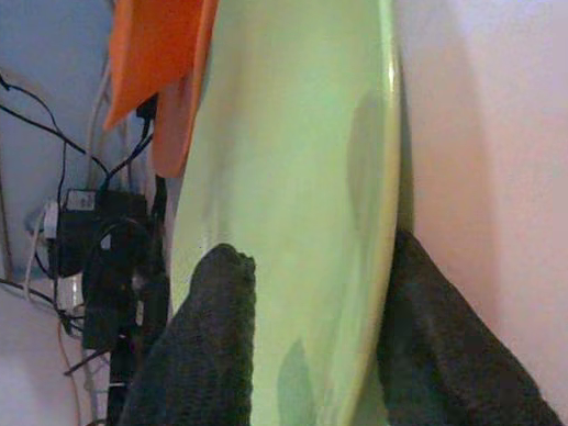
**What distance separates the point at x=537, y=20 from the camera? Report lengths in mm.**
79 millimeters.

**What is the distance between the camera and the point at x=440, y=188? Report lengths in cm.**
9.2 centimeters.

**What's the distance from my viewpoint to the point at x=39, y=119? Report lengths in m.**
0.541 meters.

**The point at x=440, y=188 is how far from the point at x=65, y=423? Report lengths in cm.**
65.8 centimeters.

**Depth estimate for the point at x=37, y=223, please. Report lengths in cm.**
62.6 centimeters.

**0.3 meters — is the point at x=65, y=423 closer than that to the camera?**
No.

